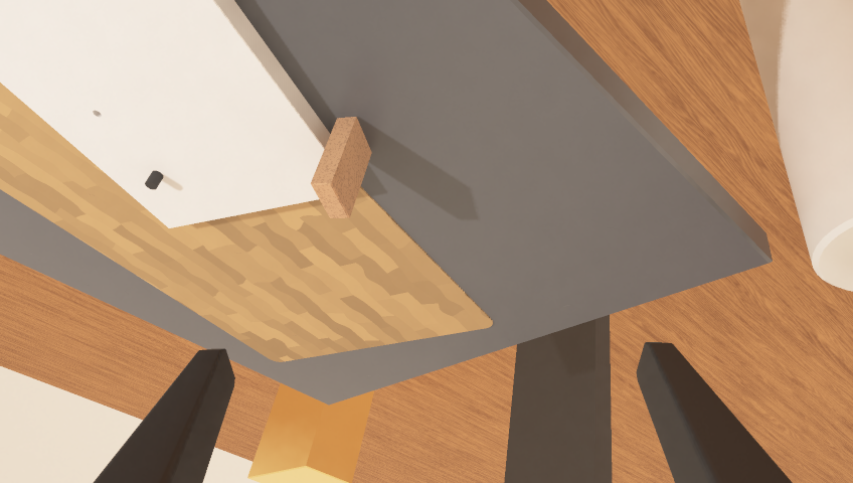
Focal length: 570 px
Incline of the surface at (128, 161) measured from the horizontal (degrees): 0
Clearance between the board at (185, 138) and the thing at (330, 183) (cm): 0.6
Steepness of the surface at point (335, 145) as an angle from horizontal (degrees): 90
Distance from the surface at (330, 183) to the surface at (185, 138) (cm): 12.2
